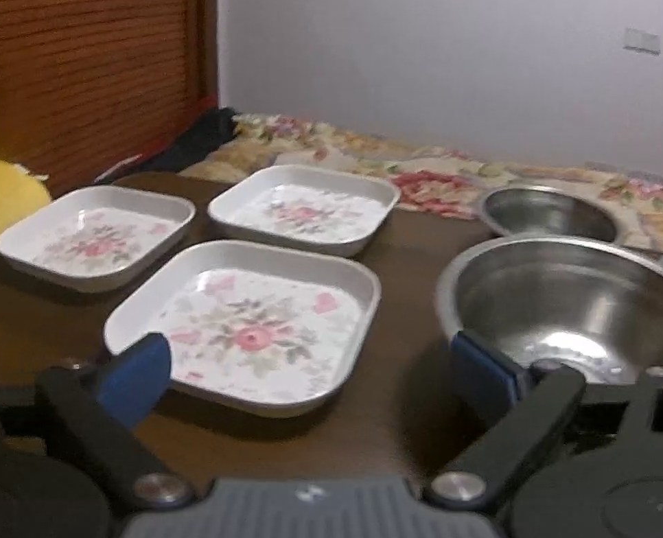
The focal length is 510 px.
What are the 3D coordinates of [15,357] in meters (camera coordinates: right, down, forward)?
(-0.201, 0.062, 0.278)

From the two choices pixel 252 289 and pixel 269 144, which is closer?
pixel 252 289

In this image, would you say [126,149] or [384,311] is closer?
[384,311]

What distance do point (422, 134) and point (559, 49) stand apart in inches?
29.17

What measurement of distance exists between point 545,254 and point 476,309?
0.067 metres

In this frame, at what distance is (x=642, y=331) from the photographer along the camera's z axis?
0.920 feet

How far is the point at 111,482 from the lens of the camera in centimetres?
5.9

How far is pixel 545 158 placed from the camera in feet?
6.834

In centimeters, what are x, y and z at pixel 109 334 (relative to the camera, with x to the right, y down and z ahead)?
(-13.0, 4.1, 27.9)

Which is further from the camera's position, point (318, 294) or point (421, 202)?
point (421, 202)

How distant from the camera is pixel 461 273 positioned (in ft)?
0.924

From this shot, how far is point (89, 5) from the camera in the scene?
919mm

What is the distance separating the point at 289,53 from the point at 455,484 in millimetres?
2428

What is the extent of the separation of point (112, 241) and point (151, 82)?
38.13 inches

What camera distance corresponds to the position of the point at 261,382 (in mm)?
280

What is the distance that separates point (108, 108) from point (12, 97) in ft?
0.981

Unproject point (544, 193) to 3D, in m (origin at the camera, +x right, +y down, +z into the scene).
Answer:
(0.194, -0.065, 0.430)

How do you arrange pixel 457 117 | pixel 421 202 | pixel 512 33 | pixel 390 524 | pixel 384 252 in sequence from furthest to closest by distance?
pixel 457 117, pixel 512 33, pixel 421 202, pixel 384 252, pixel 390 524

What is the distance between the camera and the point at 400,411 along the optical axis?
269 mm

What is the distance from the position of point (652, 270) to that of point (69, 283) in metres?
0.404

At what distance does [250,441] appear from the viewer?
9.66 inches

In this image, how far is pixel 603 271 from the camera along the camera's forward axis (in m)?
0.303

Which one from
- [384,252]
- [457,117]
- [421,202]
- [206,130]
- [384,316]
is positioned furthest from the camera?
[457,117]
